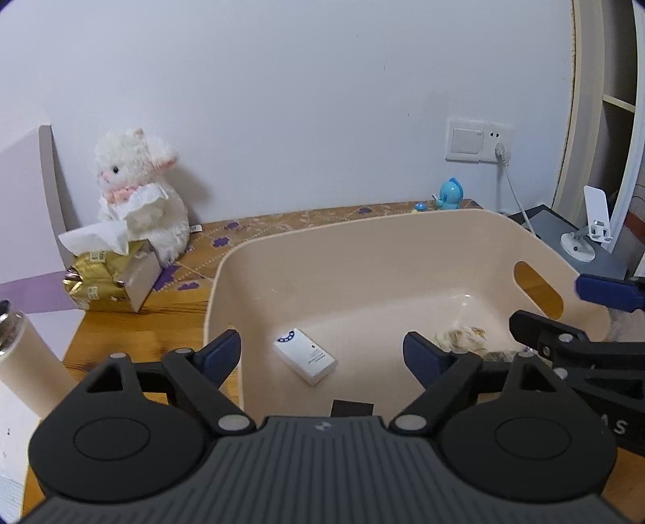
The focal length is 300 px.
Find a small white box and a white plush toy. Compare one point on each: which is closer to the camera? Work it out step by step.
Small white box: pixel (301, 353), depth ≈ 28.7 cm
White plush toy: pixel (137, 195), depth ≈ 38.2 cm
Compare the depths: 28.7 < 38.2
Answer: small white box
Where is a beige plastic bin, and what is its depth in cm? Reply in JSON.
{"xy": [359, 284], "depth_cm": 32.1}
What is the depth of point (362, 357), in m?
0.294
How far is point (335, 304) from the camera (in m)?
0.328
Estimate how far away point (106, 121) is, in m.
0.402
